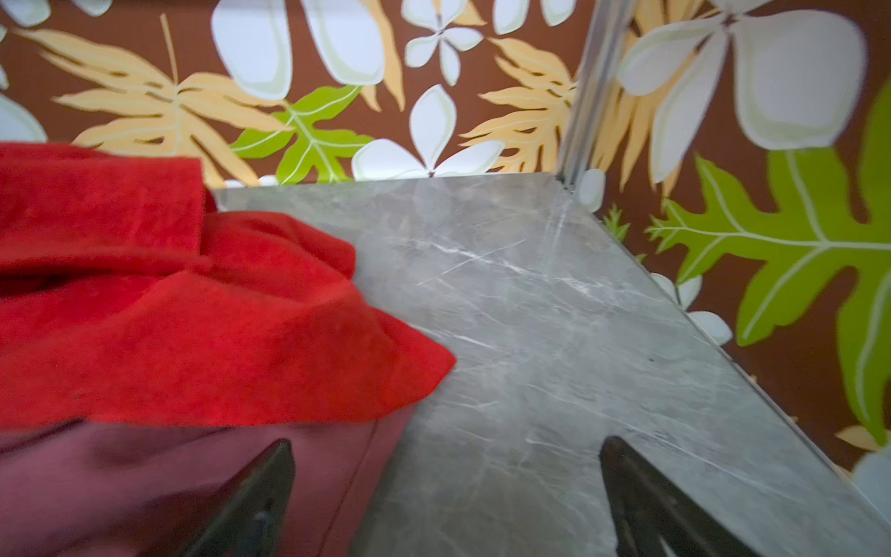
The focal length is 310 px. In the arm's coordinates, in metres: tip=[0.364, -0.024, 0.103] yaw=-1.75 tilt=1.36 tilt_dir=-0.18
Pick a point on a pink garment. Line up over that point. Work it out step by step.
Pink garment: at (100, 486)
Spot straight below the gripper: (438, 545)
Gap right in the picture: about -0.083 m
Gap up in the picture: about -0.011 m, ignoring height (the point only appears above the landing spot because of the viewpoint)
Picture right, in the arm's axes = (cos(yaw), sin(yaw)) = (cos(-1.75), sin(-1.75)) = (-0.178, -0.984)
Picture up, in the arm's axes = (-sin(yaw), cos(yaw)) = (0.984, -0.178)
Move = gap right * picture right + gap up * picture up = -0.083 * (-0.178, -0.984) + (-0.011) * (0.984, -0.178) = (0.004, 0.084) m
New position = tip + move = (0.364, -0.024) + (0.004, 0.084) = (0.368, 0.060) m
Distance to move = sqrt(0.004^2 + 0.084^2) = 0.084 m
Lined up to begin with (within 0.02 m)? 0.084 >= 0.02, so no
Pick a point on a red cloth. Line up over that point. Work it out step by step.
Red cloth: at (181, 314)
Spot straight below the gripper: (438, 545)
Gap right in the picture: about -0.080 m
Gap up in the picture: about 0.027 m
Picture right, in the arm's axes = (cos(yaw), sin(yaw)) = (cos(-1.75), sin(-1.75)) = (-0.178, -0.984)
Picture up, in the arm's axes = (-sin(yaw), cos(yaw)) = (0.984, -0.178)
Move = gap right * picture right + gap up * picture up = -0.080 * (-0.178, -0.984) + 0.027 * (0.984, -0.178) = (0.041, 0.074) m
New position = tip + move = (0.364, -0.024) + (0.041, 0.074) = (0.405, 0.050) m
Distance to move = sqrt(0.041^2 + 0.074^2) = 0.085 m
Lined up to begin with (within 0.02 m)? 0.085 >= 0.02, so no
